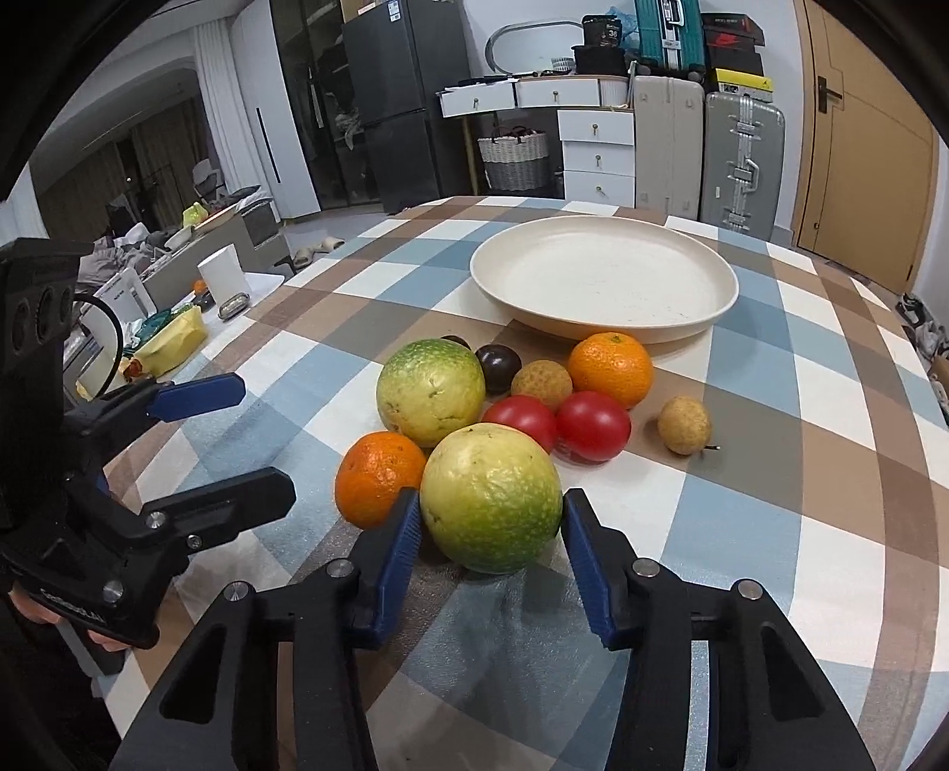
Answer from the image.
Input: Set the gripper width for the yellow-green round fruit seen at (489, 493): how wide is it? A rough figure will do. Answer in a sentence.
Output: The width across the yellow-green round fruit seen at (489, 493) works out to 5 cm.
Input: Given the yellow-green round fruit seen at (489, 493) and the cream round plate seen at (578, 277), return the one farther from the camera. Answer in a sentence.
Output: Between the yellow-green round fruit seen at (489, 493) and the cream round plate seen at (578, 277), the one lying at greater depth is the cream round plate.
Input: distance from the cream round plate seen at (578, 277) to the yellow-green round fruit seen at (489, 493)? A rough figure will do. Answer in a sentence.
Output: From the cream round plate seen at (578, 277) to the yellow-green round fruit seen at (489, 493) it is 21 cm.
